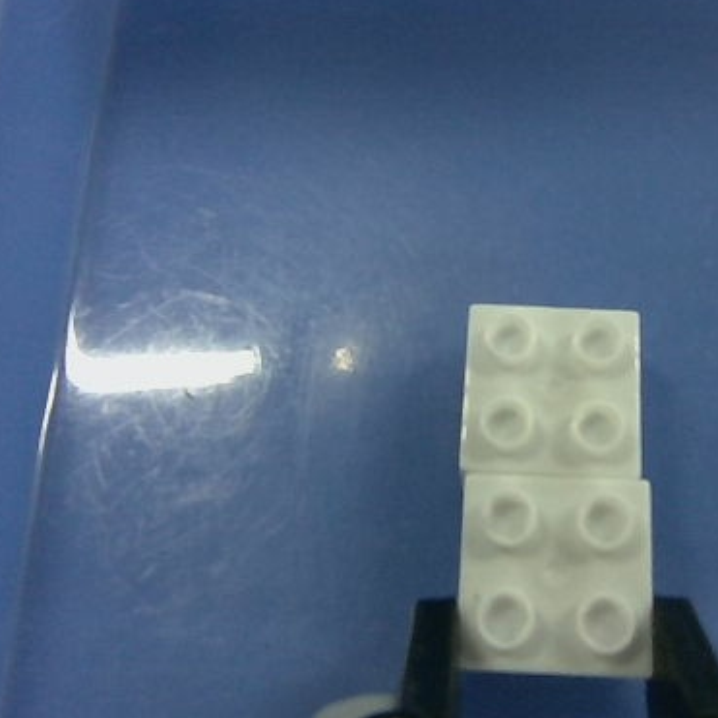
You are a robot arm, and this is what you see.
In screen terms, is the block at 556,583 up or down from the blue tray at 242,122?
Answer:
down
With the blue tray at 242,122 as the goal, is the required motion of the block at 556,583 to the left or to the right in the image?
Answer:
left
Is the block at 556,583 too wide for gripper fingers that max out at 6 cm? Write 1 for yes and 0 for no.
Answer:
0
